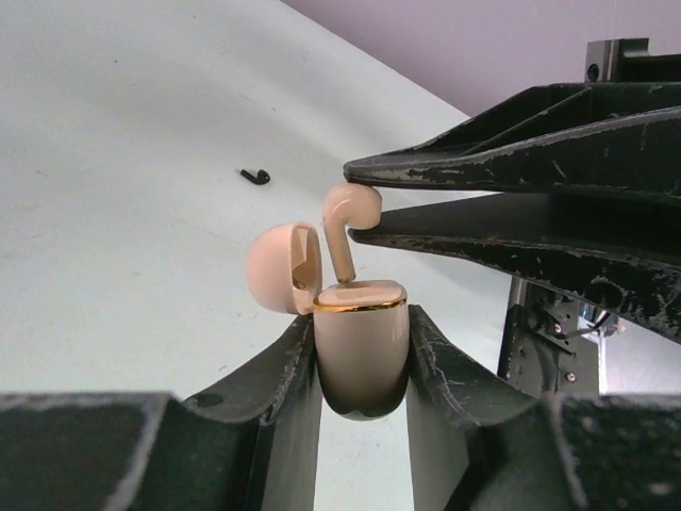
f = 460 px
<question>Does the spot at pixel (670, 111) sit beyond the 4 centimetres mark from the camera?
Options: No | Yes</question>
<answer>Yes</answer>
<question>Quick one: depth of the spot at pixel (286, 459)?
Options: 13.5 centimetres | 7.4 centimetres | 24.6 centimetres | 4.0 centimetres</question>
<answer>7.4 centimetres</answer>
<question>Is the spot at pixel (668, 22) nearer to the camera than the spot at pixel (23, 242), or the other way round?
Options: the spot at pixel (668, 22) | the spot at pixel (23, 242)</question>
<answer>the spot at pixel (23, 242)</answer>
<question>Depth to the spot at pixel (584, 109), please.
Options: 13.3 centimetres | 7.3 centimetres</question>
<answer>13.3 centimetres</answer>
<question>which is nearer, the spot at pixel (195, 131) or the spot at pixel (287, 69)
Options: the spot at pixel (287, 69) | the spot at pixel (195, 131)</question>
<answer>the spot at pixel (195, 131)</answer>
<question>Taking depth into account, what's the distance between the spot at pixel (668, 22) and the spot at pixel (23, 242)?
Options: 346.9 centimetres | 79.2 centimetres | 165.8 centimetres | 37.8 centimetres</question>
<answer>79.2 centimetres</answer>
